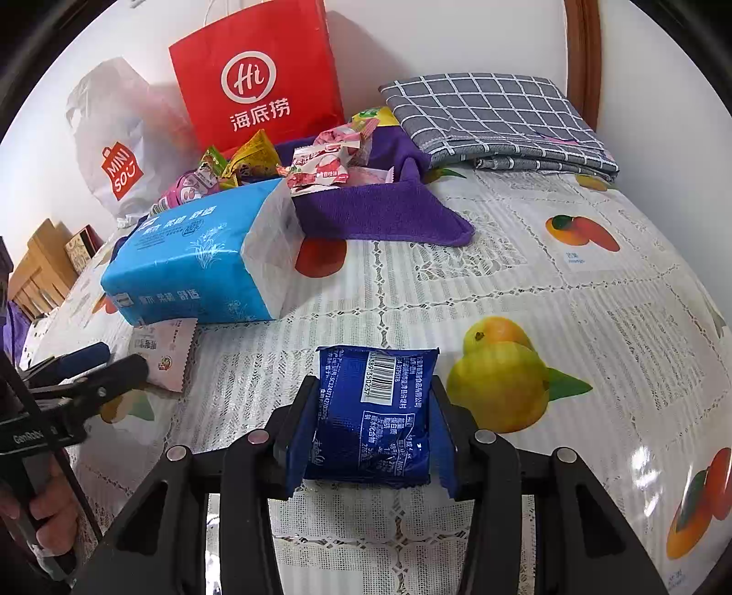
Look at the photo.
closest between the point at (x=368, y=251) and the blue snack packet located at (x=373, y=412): The blue snack packet located at (x=373, y=412).
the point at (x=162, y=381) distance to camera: 136 mm.
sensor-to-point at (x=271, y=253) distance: 162 mm.
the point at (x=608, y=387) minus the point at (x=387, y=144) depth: -193 mm.
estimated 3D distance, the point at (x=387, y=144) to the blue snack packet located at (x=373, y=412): 310 mm.
